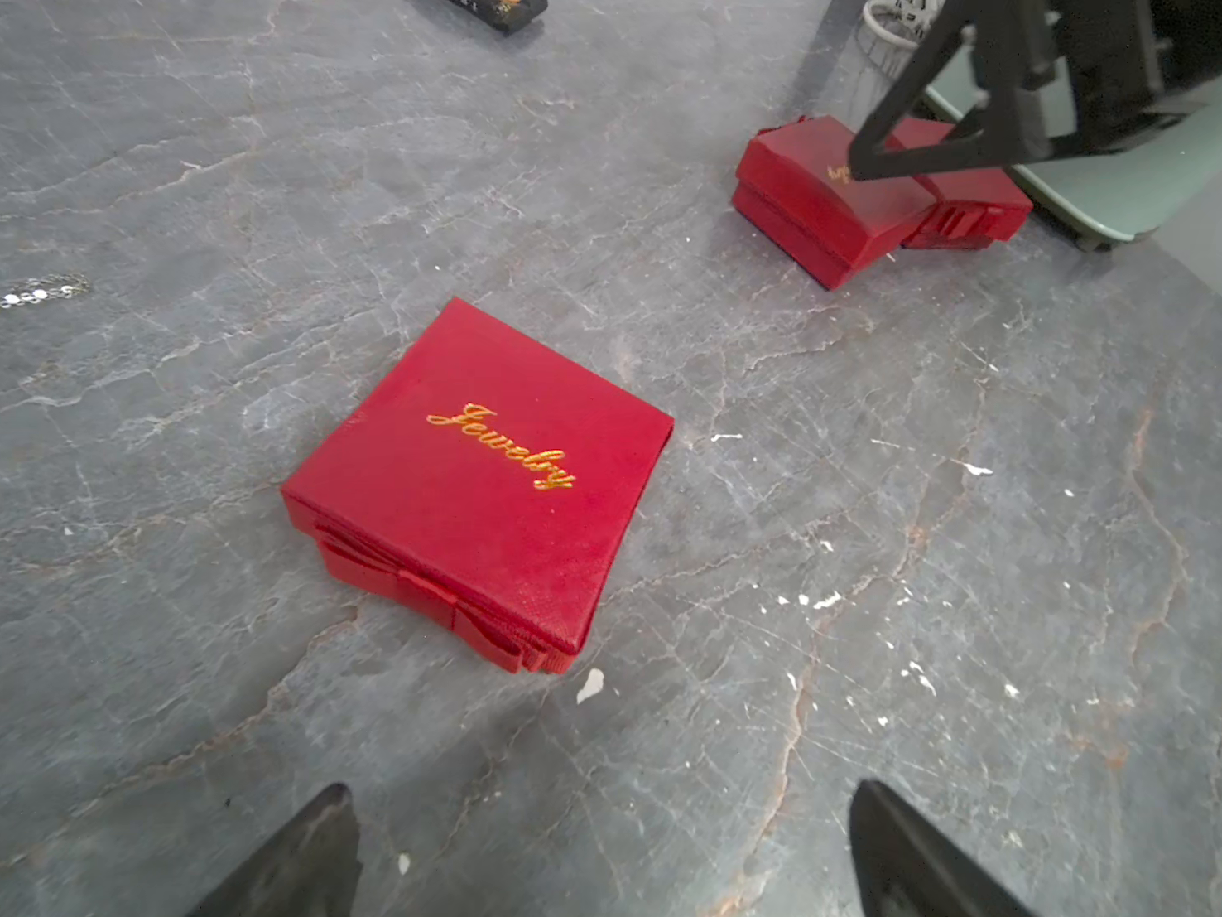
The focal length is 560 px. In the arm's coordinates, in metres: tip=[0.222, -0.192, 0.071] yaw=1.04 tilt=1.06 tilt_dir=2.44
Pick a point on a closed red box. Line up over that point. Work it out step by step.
Closed red box: pixel (479, 480)
Going straight down, the gripper lands at: (529, 825)
Error right in the picture ~ -0.026 m
Error up in the picture ~ 0.076 m
Picture right, in the arm's axes = (cos(yaw), sin(yaw)) = (cos(1.04), sin(1.04)) = (0.506, 0.862)
Picture up, in the arm's axes = (-sin(yaw), cos(yaw)) = (-0.862, 0.506)
Move = error right * picture right + error up * picture up = -0.026 * (0.506, 0.862) + 0.076 * (-0.862, 0.506) = (-0.079, 0.016) m
Target = tip + move = (0.222, -0.192) + (-0.079, 0.016) = (0.143, -0.176) m
Distance to move = sqrt((-0.079)**2 + 0.016**2) = 0.081 m
Lined up before the move (within 0.02 m)? 0.081 >= 0.02, so no
